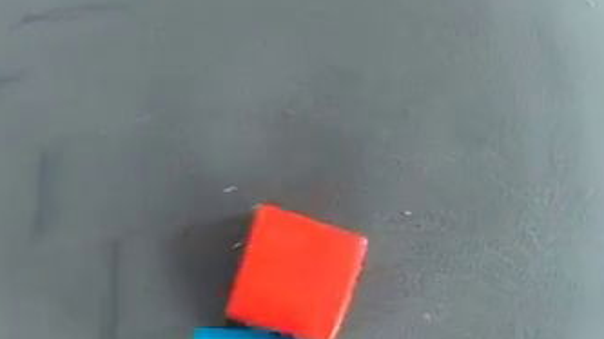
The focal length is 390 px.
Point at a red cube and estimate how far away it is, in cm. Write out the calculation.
Location: (300, 271)
Opposite edges: (279, 330), (314, 220)
Size in the image = √((314 - 279)² + (330 - 220)²) = 115 px
Physical size ≈ 3.0 cm
Distance from the camera = focal length · physical size / size in the image = 390 · 3.0 / 115 = 10.2 cm
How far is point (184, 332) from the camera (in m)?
0.127
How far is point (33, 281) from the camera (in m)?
0.128
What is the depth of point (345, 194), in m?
0.127
